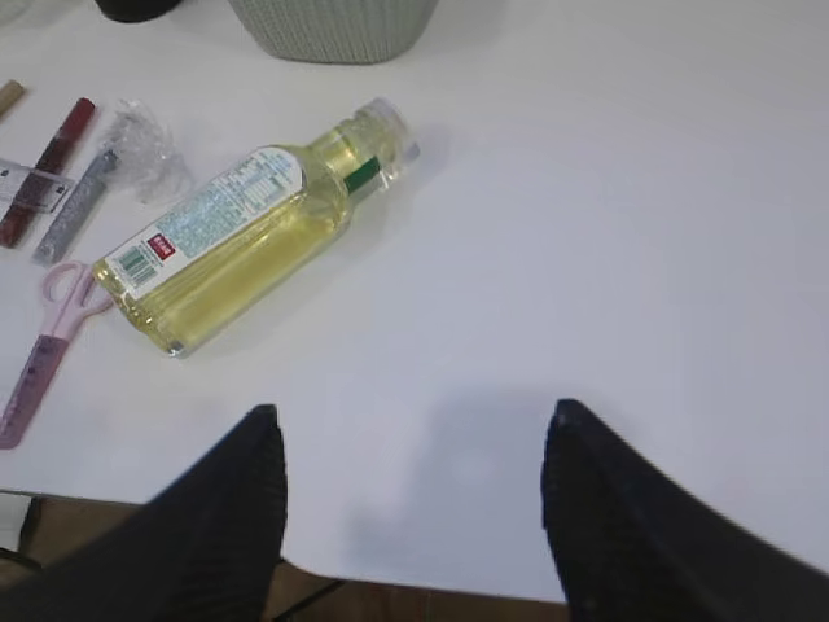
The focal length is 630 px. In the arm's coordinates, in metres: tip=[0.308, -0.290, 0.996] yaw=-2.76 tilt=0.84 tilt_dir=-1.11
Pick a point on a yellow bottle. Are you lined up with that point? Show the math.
Yellow bottle: pixel (253, 232)
Where the gripper would land if it went straight down: (441, 510)
Offset right in the image ≈ -0.102 m
Offset up in the image ≈ 0.146 m
Image right, in the arm's axes = (cos(yaw), sin(yaw)) = (cos(-2.76), sin(-2.76)) = (-0.928, -0.372)
Image up, in the arm's axes = (-sin(yaw), cos(yaw)) = (0.372, -0.928)
Move = offset right · image right + offset up · image up = -0.102 · (-0.928, -0.372) + 0.146 · (0.372, -0.928) = (0.149, -0.098) m
New position = tip + move = (0.308, -0.290) + (0.149, -0.098) = (0.457, -0.388) m
Distance to move = √(0.149² + (-0.098)²) = 0.178 m
Lined up (within 0.02 m)? 0.178 ≥ 0.02, so no
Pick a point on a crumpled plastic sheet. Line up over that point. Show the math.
Crumpled plastic sheet: pixel (147, 145)
Where the gripper would land if it went straight down: (441, 510)
Offset right in the image ≈ -0.200 m
Offset up in the image ≈ 0.246 m
Image right, in the arm's axes = (cos(yaw), sin(yaw)) = (cos(-2.76), sin(-2.76)) = (-0.928, -0.372)
Image up, in the arm's axes = (-sin(yaw), cos(yaw)) = (0.372, -0.928)
Move = offset right · image right + offset up · image up = -0.200 · (-0.928, -0.372) + 0.246 · (0.372, -0.928) = (0.277, -0.154) m
New position = tip + move = (0.308, -0.290) + (0.277, -0.154) = (0.585, -0.444) m
Distance to move = √(0.277² + (-0.154)²) = 0.317 m
Lined up before moving (within 0.02 m)? 0.317 ≥ 0.02, so no
